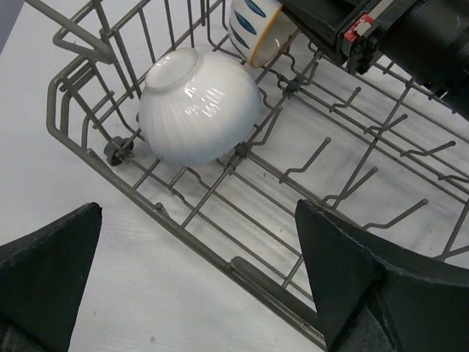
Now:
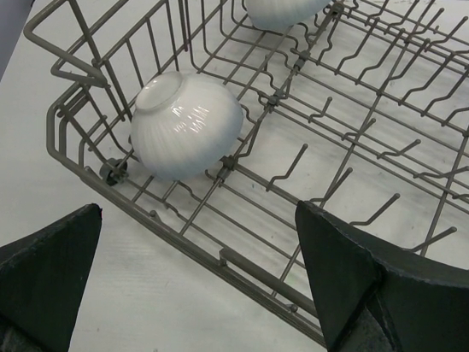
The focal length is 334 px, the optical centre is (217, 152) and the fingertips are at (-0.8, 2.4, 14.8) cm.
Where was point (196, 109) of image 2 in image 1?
[211, 91]
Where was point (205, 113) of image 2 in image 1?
[220, 96]
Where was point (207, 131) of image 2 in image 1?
[221, 116]
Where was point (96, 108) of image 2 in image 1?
[103, 83]
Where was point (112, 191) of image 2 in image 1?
[115, 178]
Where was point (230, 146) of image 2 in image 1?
[244, 133]
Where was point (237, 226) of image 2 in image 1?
[245, 217]
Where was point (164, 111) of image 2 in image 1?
[176, 91]
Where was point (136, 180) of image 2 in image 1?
[142, 162]
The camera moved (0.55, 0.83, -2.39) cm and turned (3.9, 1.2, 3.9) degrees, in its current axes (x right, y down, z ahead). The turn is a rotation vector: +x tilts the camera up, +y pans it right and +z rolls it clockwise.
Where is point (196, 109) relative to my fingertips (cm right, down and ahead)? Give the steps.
Match in image 1: (211, 91)
Lens distortion: small
With the camera's turn undone = (211, 91) rotated by (-3.9, -1.2, -3.9) degrees = (201, 115)
Parallax in y = 115 - 109 = 6 px, too small to triangulate
Depth by eye ~ 30.1 cm
Right of the camera = (x - centre x) * depth / focal length = (196 - 217) * 30.1 / 334 = -1.9 cm
Down from the camera = (y - centre y) * depth / focal length = (109 - 152) * 30.1 / 334 = -3.9 cm
From the fingertips = (right, down, depth) - fingertips = (-1.9, -3.9, 30.1) - (-0.8, 2.4, 14.8) = (-1.1, -6.3, 15.3) cm
Between the fingers? no
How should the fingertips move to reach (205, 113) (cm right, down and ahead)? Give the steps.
Match in image 1: (220, 96)
Lens distortion: small
With the camera's turn undone = (220, 96) rotated by (-3.9, -1.2, -3.9) degrees = (210, 119)
Parallax in y = 119 - 113 = 6 px, too small to triangulate
Depth by eye ~ 30.3 cm
Right of the camera = (x - centre x) * depth / focal length = (205 - 217) * 30.3 / 334 = -1.1 cm
Down from the camera = (y - centre y) * depth / focal length = (113 - 152) * 30.3 / 334 = -3.5 cm
From the fingertips = (right, down, depth) - fingertips = (-1.1, -3.5, 30.3) - (-0.8, 2.4, 14.8) = (-0.3, -5.9, 15.5) cm
Between the fingers? no
